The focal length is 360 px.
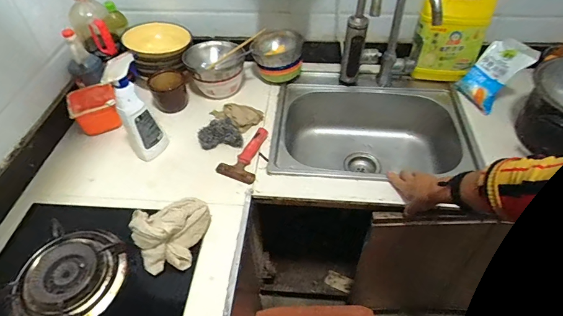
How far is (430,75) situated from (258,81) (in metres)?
0.519

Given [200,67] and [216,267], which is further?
[200,67]

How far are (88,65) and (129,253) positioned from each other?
1.840 feet

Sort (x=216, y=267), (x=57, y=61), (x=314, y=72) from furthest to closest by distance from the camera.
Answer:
(x=314, y=72) > (x=57, y=61) > (x=216, y=267)

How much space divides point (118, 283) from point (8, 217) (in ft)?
1.060

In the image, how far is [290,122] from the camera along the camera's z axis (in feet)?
3.742

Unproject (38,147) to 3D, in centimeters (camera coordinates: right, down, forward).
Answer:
(-59.6, -2.7, 88.2)

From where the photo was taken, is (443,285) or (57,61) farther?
(443,285)

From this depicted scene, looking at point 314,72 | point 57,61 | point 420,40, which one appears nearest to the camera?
point 57,61

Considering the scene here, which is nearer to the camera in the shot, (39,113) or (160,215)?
(160,215)

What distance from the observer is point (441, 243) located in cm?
135.7

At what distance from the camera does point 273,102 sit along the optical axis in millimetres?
1039

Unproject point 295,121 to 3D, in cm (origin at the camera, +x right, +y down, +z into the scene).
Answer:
(4.4, -11.7, 114.0)

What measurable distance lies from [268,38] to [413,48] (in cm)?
43.0

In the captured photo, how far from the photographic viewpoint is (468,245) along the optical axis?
1.320 meters

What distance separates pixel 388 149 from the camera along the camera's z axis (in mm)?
1157

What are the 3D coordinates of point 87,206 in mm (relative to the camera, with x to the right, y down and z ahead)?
(-437, 108, 809)

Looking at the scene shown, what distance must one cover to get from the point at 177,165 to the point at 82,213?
23.4cm

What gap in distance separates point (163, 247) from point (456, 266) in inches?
44.27

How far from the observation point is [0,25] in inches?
31.12

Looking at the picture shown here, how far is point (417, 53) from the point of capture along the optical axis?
1066 millimetres

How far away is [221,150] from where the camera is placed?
0.912 m

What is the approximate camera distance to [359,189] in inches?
32.39
